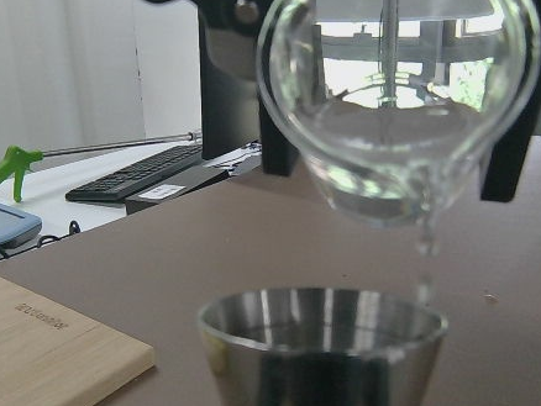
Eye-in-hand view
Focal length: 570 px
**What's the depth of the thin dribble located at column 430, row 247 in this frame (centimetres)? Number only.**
66.0

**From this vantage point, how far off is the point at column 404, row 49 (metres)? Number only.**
0.109

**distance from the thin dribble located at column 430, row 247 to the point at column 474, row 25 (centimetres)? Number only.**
57.8

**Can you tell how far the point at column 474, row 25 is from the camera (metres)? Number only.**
0.108

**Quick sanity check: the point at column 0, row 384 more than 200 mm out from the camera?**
Yes.

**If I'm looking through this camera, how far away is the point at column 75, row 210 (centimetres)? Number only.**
113.4

